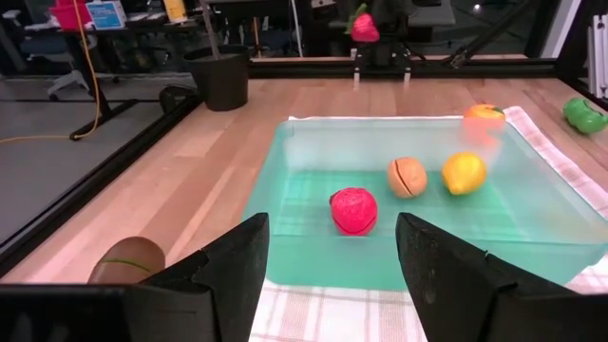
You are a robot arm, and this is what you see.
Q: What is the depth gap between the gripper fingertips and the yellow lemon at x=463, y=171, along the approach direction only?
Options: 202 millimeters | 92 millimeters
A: 202 millimeters
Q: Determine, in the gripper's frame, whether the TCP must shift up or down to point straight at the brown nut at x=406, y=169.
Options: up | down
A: down
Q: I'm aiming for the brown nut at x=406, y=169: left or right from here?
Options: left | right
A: right
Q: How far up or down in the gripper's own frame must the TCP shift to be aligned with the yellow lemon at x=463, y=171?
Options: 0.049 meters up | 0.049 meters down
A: 0.049 meters down
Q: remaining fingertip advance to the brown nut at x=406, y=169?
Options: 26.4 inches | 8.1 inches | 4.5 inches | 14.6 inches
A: 8.1 inches
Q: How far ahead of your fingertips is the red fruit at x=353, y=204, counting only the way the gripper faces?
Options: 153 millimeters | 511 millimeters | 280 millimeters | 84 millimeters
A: 153 millimeters
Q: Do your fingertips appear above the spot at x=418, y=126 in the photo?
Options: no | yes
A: no
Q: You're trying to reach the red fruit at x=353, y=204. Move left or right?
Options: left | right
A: right
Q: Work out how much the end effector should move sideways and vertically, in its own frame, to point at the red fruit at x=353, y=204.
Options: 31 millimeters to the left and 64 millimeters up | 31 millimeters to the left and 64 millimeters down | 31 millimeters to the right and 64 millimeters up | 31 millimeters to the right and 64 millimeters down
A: 31 millimeters to the right and 64 millimeters down
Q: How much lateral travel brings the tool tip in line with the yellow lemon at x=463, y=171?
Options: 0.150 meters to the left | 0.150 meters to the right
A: 0.150 meters to the right
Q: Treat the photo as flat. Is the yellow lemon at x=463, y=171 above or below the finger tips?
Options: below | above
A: above
